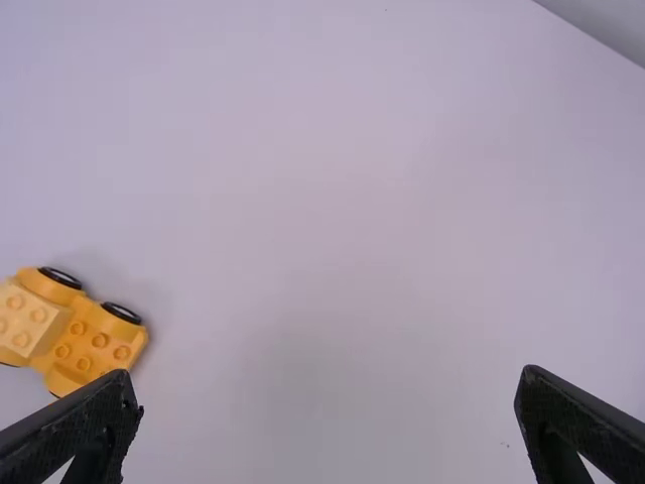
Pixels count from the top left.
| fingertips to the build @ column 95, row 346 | 8.2 inches |
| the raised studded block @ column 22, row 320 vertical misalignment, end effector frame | down 2.6 inches |
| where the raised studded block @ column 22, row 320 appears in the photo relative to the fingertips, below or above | above |
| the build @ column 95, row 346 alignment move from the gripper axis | left 5.7 inches, then down 3.5 inches |
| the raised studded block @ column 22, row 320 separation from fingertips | 8.8 inches |
